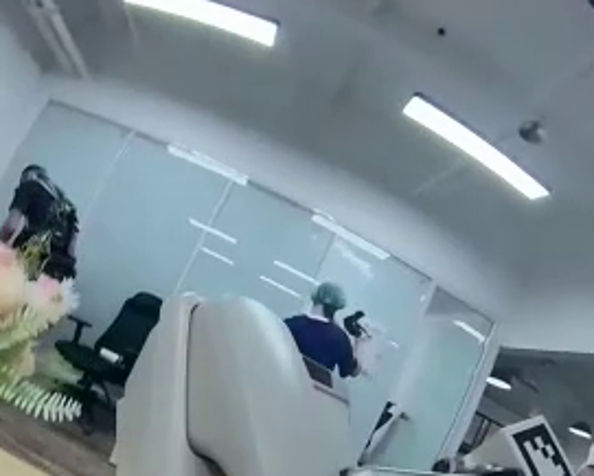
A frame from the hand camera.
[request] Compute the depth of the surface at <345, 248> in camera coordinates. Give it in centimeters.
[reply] Approximately 335 centimeters.
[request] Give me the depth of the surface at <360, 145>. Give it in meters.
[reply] Approximately 3.73 meters.
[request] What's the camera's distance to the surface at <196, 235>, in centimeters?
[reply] Approximately 306 centimeters.
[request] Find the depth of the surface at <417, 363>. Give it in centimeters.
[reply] Approximately 348 centimeters.
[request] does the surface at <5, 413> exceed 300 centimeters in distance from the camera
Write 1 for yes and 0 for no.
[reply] 0
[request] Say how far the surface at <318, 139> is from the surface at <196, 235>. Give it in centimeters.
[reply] Approximately 167 centimeters.
